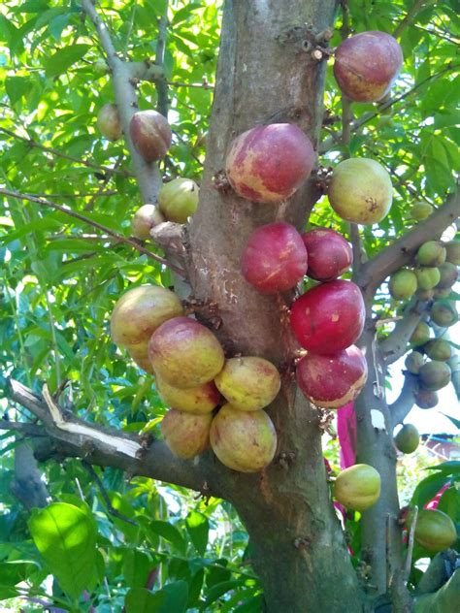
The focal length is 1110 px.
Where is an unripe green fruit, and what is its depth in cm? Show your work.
Position in the image: (357, 487)
Opposite edges: (338, 500), (377, 473)
Size in pixels = √((377 − 338)² + (500 − 473)²) = 47 px
Real size ≈ 4.0 cm
Depth = focal length × real size / size in pixels = 1110 × 4.0 / 47 = 94.5 cm
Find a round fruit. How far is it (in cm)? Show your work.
Position in the image: (270, 162)
Opposite edges: (230, 181), (311, 143)
Size in pixels = √((311 − 230)² + (181 − 143)²) = 89 px
Real size ≈ 6.0 cm
Depth = focal length × real size / size in pixels = 1110 × 6.0 / 89 = 74.8 cm
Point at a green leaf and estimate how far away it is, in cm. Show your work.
Position in the image: (66, 544)
Opposite edges: (51, 504), (82, 591)
Size in pixels = √((82 − 51)² + (591 − 504)²) = 92 px
Real size ≈ 6.4 cm
Depth = focal length × real size / size in pixels = 1110 × 6.4 / 92 = 77.2 cm
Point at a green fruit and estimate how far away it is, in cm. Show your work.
Position in the image: (360, 191)
Opposite edges: (344, 160), (377, 221)
Size in pixels = √((377 − 344)² + (221 − 160)²) = 69 px
Real size ≈ 5.0 cm
Depth = focal length × real size / size in pixels = 1110 × 5.0 / 69 = 80.4 cm
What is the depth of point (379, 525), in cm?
104.2
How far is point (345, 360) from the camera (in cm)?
80.1
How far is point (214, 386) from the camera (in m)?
0.805
